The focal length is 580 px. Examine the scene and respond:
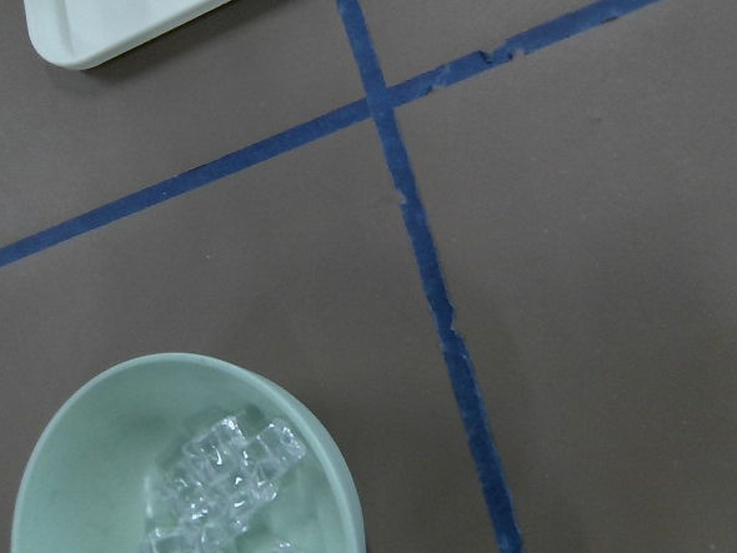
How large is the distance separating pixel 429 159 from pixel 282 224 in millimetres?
72

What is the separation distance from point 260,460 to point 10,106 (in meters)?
0.242

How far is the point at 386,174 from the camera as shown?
0.250 metres

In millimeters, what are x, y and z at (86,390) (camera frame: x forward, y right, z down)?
(214, -104, 42)

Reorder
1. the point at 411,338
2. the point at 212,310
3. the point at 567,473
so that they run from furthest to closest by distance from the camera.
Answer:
the point at 212,310 > the point at 411,338 > the point at 567,473

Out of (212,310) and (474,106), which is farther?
(212,310)

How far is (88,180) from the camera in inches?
11.70

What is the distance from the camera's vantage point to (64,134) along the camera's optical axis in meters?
0.305

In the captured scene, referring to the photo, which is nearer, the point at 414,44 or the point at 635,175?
the point at 635,175

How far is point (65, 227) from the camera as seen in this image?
299mm

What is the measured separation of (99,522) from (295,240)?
0.144 meters

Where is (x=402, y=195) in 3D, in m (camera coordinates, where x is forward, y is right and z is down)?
(0.247, 0.015, -0.035)

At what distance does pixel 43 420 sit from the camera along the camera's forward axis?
0.289m

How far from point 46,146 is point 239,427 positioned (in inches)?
7.41

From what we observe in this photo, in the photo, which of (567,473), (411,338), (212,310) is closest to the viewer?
(567,473)

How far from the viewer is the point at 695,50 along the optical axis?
219 mm

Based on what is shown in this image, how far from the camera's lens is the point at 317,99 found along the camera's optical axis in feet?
0.865

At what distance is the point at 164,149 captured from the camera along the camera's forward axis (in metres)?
0.285

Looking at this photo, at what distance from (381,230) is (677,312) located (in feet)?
0.388

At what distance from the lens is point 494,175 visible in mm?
236

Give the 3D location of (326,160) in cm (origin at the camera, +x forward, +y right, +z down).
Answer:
(25.9, -1.9, -5.2)

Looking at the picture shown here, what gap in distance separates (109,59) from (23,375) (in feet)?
0.556

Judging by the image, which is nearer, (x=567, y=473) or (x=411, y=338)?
(x=567, y=473)
